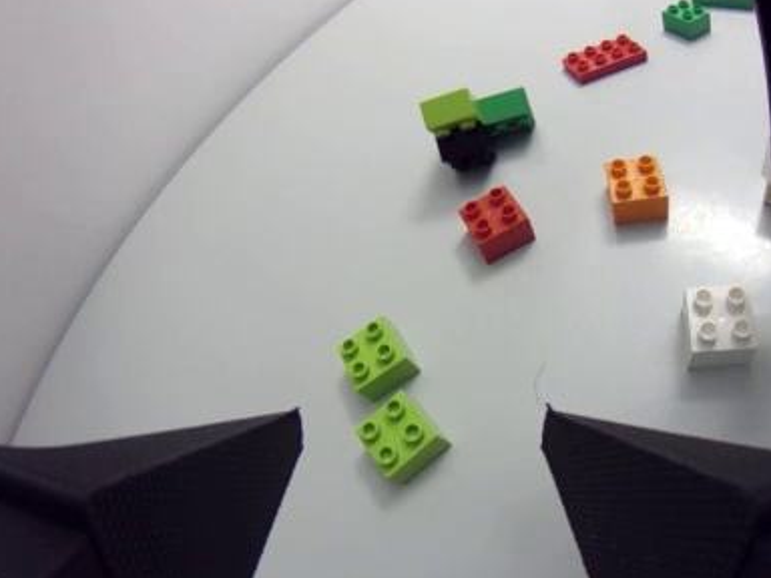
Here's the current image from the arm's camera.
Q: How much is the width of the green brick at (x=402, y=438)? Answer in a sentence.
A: I'd put it at 3.1 centimeters.
